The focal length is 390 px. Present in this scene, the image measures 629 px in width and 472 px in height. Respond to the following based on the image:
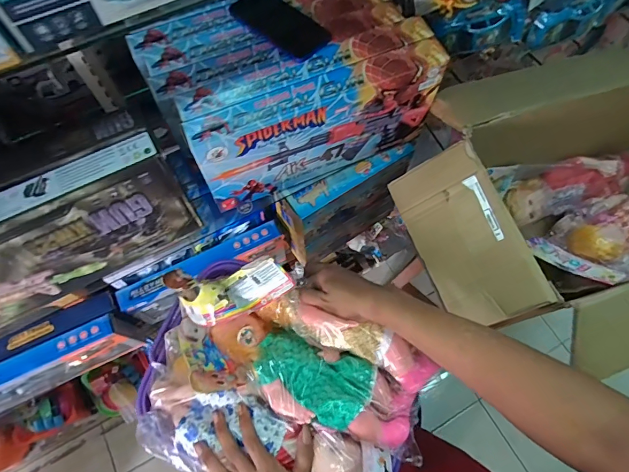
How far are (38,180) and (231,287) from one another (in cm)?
27.8

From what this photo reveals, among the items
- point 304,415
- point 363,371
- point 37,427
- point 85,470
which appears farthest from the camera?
point 85,470

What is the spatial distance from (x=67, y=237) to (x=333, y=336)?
1.256 feet

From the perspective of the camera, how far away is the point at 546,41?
70.0 centimetres

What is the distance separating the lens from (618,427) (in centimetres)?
32.6

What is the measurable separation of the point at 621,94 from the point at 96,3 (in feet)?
3.531

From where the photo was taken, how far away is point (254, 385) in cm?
54.0

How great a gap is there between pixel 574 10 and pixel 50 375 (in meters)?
1.229

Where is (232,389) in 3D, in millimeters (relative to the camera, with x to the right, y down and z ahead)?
(-112, 210, 537)

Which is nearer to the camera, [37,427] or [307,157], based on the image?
[307,157]

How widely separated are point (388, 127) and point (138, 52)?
16.45 inches

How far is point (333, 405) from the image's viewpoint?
1.648ft

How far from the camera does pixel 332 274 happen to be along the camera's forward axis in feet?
1.859

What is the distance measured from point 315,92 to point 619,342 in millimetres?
535

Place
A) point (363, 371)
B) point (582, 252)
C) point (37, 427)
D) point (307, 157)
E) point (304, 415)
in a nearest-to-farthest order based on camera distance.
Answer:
point (304, 415), point (363, 371), point (307, 157), point (582, 252), point (37, 427)

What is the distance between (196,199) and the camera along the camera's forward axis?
795 mm

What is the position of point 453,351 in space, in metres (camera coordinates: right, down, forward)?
(0.156, 0.129, 0.438)

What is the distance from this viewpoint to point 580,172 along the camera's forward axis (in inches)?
31.85

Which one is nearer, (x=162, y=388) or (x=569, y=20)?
(x=162, y=388)

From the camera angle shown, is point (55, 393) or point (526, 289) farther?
point (55, 393)

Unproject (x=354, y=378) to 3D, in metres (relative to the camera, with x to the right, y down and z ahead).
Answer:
(0.057, 0.202, 0.558)

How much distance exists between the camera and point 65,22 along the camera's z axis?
30.8 centimetres

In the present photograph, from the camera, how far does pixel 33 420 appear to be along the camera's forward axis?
1.100m
